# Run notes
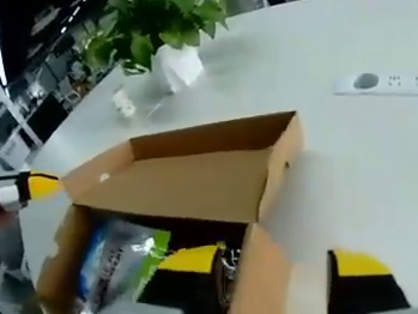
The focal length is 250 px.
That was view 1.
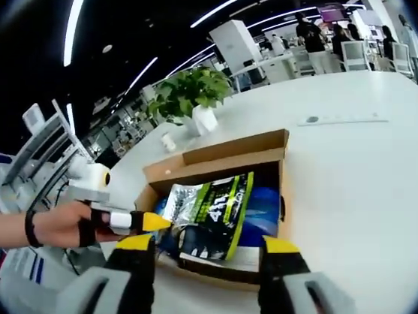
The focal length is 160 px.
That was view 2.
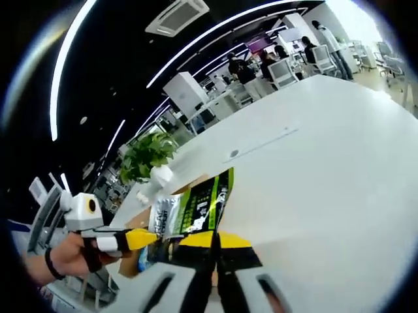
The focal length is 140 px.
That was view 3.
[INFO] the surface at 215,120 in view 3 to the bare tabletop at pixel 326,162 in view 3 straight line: 174.2 inches
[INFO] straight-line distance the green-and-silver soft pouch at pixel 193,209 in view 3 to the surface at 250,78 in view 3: 111.7 inches
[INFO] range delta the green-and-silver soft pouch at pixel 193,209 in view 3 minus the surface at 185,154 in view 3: -31.0 inches
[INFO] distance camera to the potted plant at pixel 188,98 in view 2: 22.7 inches
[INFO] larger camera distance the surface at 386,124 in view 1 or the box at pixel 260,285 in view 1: the surface at 386,124 in view 1
